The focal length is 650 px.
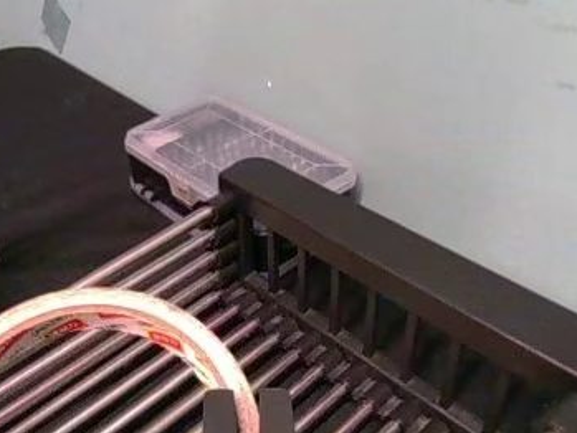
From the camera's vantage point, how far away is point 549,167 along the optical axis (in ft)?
1.11

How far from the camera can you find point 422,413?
329 millimetres

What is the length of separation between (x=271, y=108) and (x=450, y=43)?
6.40 inches

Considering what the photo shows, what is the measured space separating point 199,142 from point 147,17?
0.514ft

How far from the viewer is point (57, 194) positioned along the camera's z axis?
0.50 metres

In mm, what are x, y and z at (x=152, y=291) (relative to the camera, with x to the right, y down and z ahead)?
(-73, 40, 342)

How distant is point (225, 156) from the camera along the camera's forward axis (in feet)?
1.45

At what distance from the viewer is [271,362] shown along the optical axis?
1.157 ft

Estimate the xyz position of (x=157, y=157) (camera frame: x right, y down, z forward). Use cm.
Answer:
(-9.1, -4.1, 44.4)

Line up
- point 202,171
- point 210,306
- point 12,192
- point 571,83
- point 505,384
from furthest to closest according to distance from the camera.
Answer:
point 12,192 > point 202,171 > point 210,306 > point 571,83 > point 505,384

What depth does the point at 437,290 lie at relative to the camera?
28.3cm

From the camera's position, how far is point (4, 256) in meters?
0.44

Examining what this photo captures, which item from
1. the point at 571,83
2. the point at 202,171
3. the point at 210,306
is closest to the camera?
the point at 571,83

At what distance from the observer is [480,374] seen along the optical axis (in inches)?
11.93

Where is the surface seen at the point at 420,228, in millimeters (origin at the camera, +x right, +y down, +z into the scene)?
(82, 8, 420)

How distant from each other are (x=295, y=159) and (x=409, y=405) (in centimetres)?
17.7

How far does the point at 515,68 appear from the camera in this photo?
1.077 ft

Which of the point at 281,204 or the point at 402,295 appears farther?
the point at 281,204

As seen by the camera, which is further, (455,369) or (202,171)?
(202,171)

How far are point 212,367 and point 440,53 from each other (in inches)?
9.41

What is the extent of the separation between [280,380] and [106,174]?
260 millimetres

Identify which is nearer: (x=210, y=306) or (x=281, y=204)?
(x=281, y=204)

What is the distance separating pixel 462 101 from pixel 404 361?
141 mm
